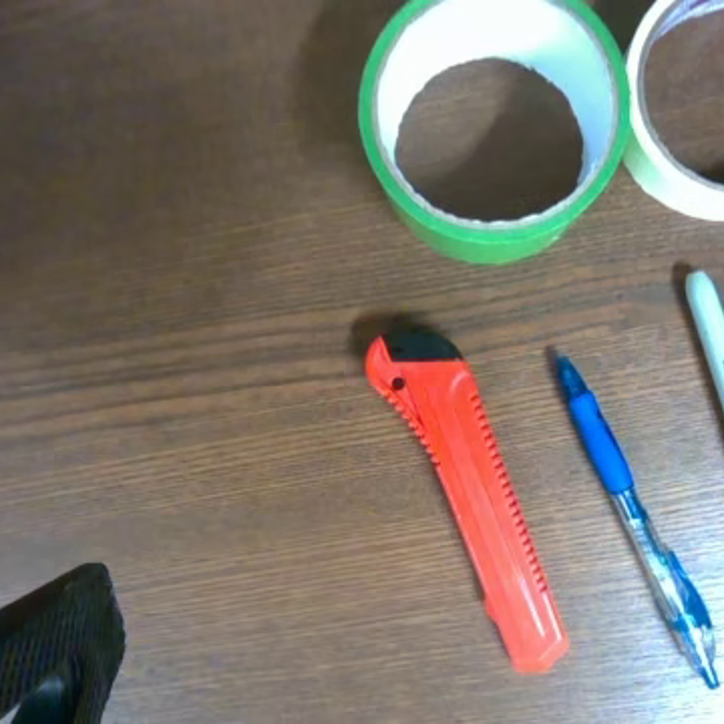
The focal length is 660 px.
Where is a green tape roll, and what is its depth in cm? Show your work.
Location: (546, 33)
Opposite edges: (360, 131), (628, 131)
Size in the image = 628 − 360 = 268 px
Real size ≈ 8.8 cm
Depth = focal length × real size ÷ size in the image = 660 × 8.8 ÷ 268 = 21.7 cm
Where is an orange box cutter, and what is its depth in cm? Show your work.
Location: (421, 373)
Opposite edges: (398, 333), (560, 654)
Size in the image = √((560 − 398)² + (654 − 333)²) = 360 px
Real size ≈ 14.3 cm
Depth = focal length × real size ÷ size in the image = 660 × 14.3 ÷ 360 = 26.2 cm
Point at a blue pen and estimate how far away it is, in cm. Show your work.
Location: (678, 600)
Opposite edges: (557, 357), (717, 677)
Size in the image = √((717 − 557)² + (677 − 357)²) = 358 px
Real size ≈ 14.3 cm
Depth = focal length × real size ÷ size in the image = 660 × 14.3 ÷ 358 = 26.4 cm
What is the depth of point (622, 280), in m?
0.262
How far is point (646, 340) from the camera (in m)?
0.262
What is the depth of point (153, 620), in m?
0.274
